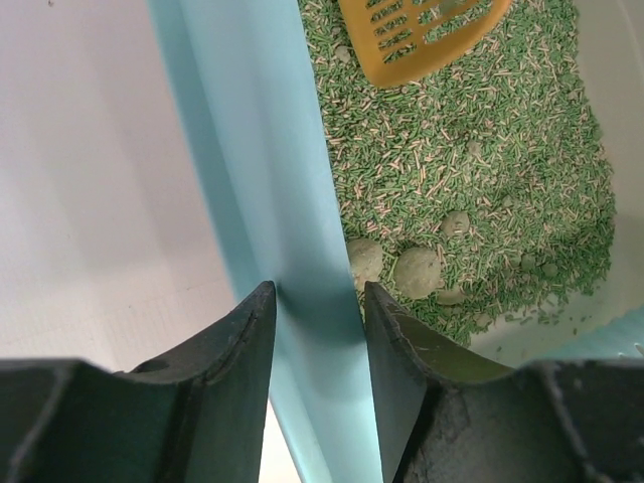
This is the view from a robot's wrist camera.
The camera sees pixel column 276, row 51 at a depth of 10.6 centimetres.
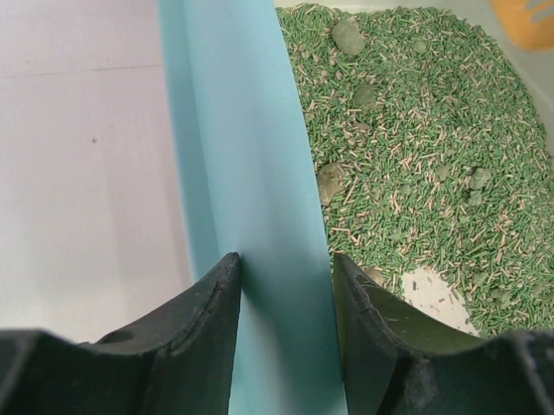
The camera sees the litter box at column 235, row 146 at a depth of 14.5 centimetres.
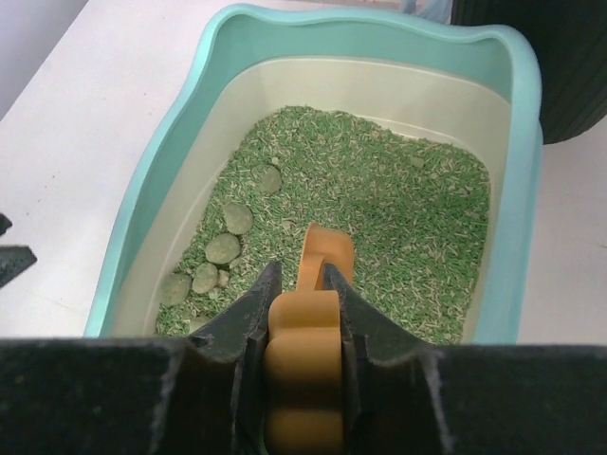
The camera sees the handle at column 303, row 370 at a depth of 8.4 centimetres.
